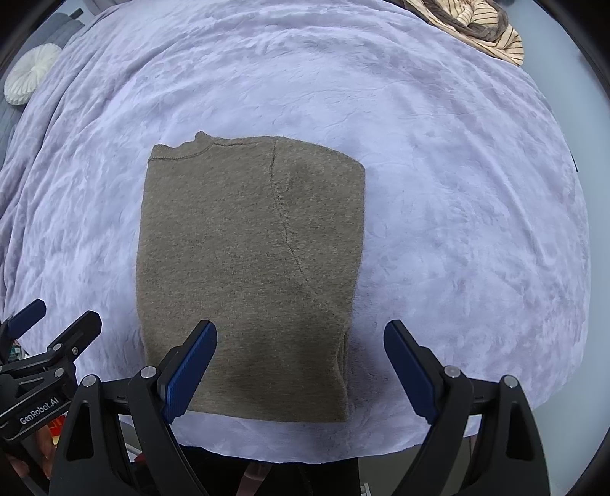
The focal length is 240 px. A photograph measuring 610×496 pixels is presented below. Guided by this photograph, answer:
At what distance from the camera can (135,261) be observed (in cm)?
23.5

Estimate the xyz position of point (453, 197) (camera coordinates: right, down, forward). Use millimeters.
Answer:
(178, -71, 222)

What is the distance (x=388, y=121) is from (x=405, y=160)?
57mm

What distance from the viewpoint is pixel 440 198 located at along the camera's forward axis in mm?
221

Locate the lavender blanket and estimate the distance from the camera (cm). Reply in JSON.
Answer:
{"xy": [457, 190], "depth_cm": 22.3}

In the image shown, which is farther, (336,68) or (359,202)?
(336,68)

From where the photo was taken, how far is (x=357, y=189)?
7.73 inches

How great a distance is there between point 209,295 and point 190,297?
0.019m

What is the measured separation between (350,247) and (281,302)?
7.1cm

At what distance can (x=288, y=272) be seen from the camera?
18.3cm

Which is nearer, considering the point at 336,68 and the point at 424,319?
the point at 424,319

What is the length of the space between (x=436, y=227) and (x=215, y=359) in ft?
0.821

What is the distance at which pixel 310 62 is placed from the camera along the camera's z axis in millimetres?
250

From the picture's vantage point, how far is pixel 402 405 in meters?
0.187

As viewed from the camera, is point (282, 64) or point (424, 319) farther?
point (282, 64)

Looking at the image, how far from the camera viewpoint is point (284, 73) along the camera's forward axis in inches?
9.98

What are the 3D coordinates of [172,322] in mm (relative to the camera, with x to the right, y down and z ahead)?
(-112, 56, 181)

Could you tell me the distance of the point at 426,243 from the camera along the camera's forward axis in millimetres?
215
